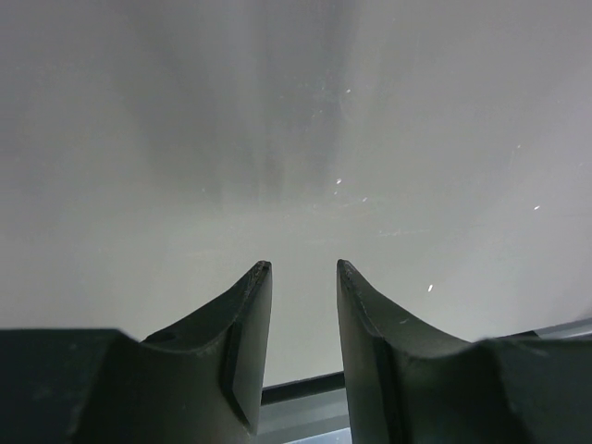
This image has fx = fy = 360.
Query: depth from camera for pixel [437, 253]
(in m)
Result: 0.243 meters.
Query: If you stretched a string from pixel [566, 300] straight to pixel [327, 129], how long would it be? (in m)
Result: 0.355 meters.
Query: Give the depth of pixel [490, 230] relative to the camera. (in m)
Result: 0.240 meters.
